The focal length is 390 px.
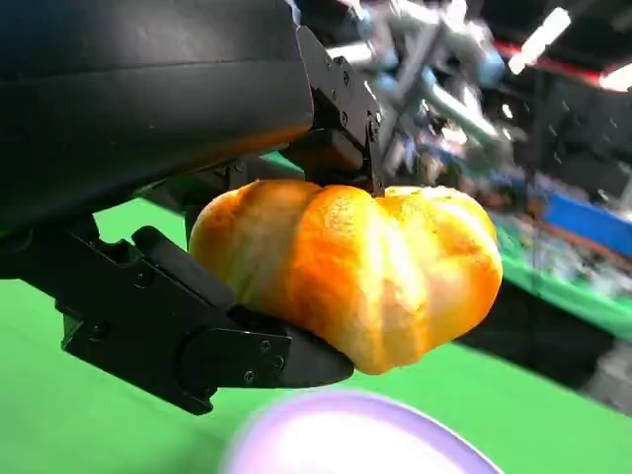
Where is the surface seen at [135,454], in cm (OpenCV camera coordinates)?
(-10.0, 11.7, 20.7)

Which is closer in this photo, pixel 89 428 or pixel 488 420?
pixel 89 428

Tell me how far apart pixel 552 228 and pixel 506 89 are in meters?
2.435

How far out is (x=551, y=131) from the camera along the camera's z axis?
2725 mm

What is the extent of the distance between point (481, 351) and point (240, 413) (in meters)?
0.696

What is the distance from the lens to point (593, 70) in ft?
8.617

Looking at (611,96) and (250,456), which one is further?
(611,96)

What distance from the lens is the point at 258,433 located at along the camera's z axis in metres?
0.228

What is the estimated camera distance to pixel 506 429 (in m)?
0.363

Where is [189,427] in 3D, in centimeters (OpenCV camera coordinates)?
(-8.2, 11.7, 23.8)

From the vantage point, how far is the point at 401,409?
0.288 m

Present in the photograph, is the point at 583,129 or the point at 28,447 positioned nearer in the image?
the point at 28,447

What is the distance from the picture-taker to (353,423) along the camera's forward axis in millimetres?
278

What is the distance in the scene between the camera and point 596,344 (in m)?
0.754

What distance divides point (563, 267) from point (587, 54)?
2.606m

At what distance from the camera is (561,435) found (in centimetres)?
38.5

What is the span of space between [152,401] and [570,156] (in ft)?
10.185

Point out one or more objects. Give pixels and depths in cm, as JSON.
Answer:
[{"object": "plate", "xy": [346, 439], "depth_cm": 26.5}]
